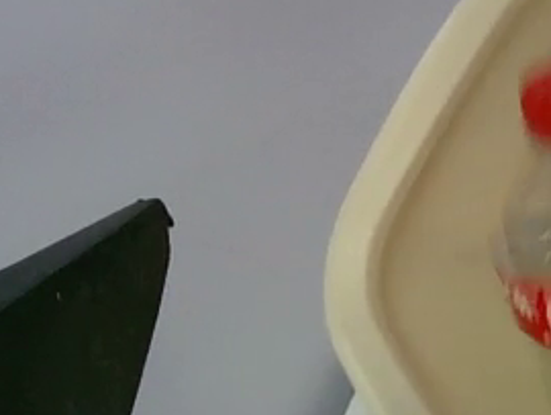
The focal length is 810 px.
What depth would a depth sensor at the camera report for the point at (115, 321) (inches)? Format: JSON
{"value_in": 5}
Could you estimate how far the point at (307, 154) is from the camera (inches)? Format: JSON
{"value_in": 24}
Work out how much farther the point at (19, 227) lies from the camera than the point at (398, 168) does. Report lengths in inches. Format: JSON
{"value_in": 9}
